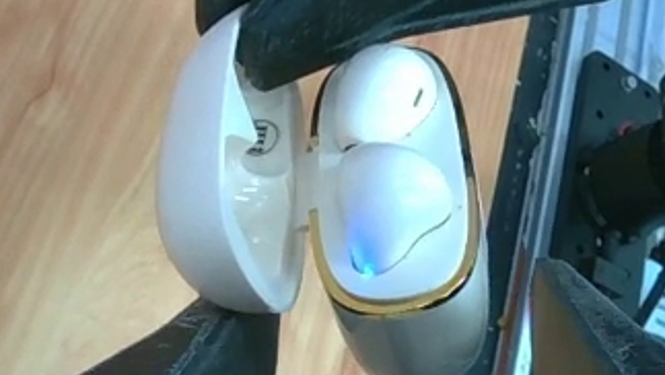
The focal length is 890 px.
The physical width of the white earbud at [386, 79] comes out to 0.7in.
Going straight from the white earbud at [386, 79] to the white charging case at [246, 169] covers 1.1in.
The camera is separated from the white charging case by 4.6in.
